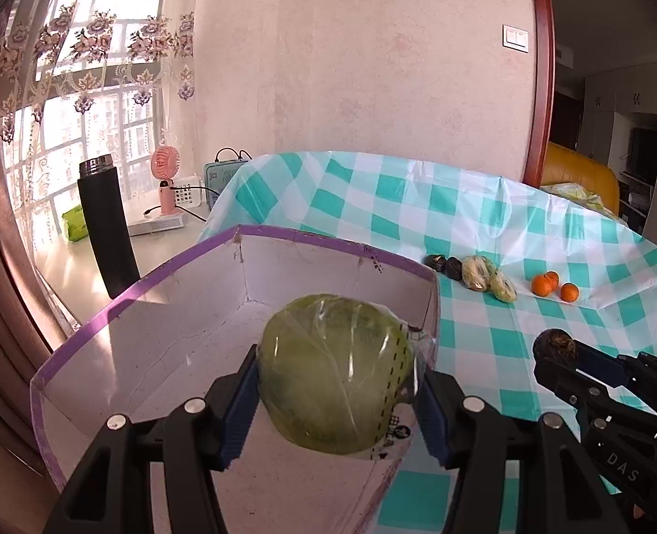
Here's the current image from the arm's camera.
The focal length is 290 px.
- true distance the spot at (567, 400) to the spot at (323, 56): 112.7 cm
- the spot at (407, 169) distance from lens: 56.8 cm
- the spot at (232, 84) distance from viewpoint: 76.8 cm
